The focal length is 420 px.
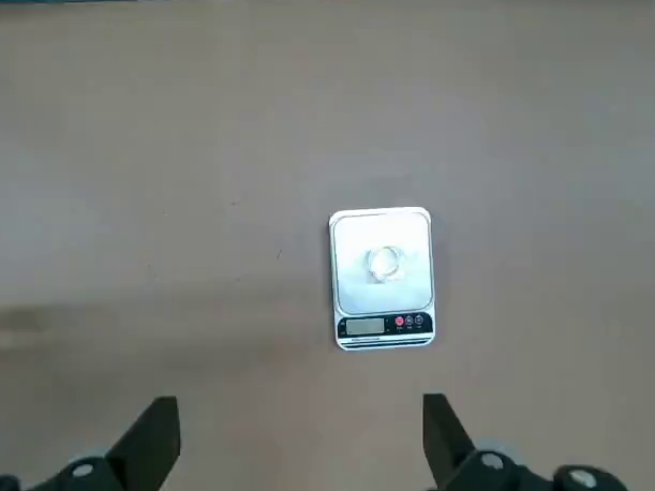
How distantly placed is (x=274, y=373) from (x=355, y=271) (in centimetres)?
19.8

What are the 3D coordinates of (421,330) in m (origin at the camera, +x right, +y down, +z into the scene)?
(0.139, 0.126, 0.609)

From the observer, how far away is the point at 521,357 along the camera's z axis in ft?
2.07

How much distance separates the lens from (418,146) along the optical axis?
61.9cm

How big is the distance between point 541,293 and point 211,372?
0.52 m

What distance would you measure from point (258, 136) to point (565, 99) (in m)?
0.46

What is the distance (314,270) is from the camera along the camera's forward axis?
0.62 m

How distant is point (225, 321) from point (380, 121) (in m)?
0.37

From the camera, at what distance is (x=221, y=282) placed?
0.61m

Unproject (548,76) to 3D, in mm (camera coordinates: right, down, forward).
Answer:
(332, -254, 622)

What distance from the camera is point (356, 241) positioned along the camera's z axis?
1.930ft

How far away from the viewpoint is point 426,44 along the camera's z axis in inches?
24.22

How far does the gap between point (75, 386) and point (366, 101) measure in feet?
1.99

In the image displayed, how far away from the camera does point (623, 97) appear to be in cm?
62.6

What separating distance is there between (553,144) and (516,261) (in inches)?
7.29

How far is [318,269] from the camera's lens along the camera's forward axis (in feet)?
2.03

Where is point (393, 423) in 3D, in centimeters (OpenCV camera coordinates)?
(10.2, 27.3, 62.8)

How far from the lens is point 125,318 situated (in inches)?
24.06
